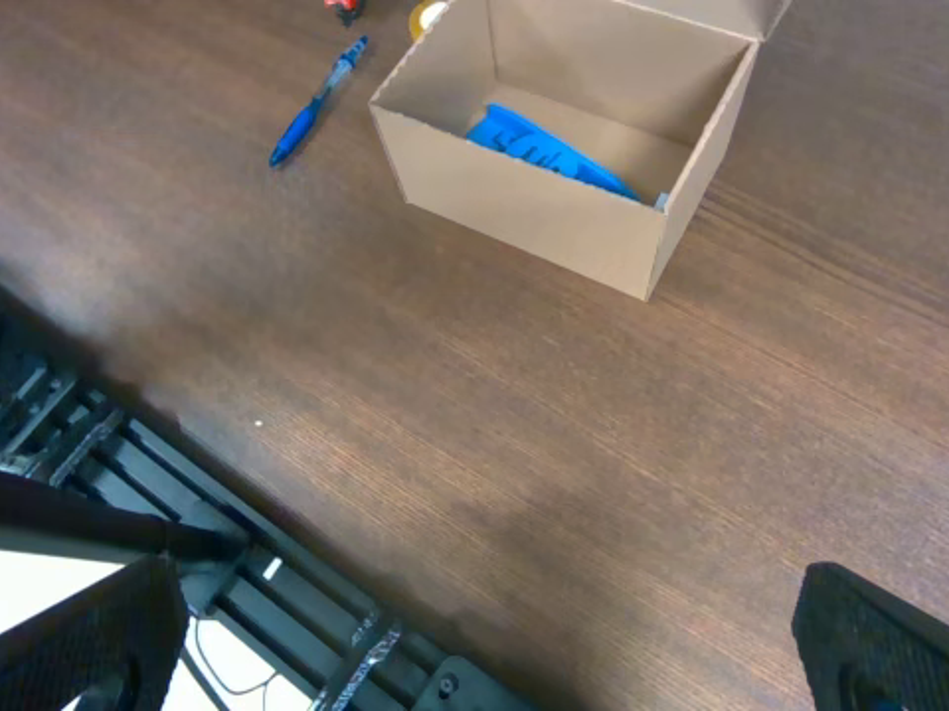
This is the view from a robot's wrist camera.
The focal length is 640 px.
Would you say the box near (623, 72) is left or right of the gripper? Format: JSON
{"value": "right"}
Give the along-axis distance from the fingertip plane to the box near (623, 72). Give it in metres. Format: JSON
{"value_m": 0.415}
